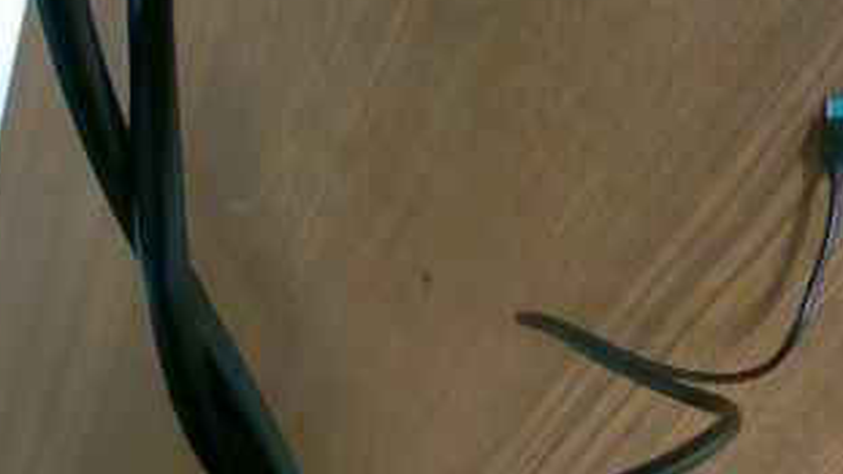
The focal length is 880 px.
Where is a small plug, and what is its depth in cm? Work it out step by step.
Location: (838, 109)
Endpoints: (840, 96), (840, 180)
Apparent size = 180 - 96 = 84 px
Real size: about 2.8 cm
Distance from the camera = focal length * real size / apparent size = 880 * 2.8 / 84 = 29.3 cm
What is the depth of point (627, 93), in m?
0.334
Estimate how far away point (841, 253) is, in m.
0.305
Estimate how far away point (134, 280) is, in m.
0.529
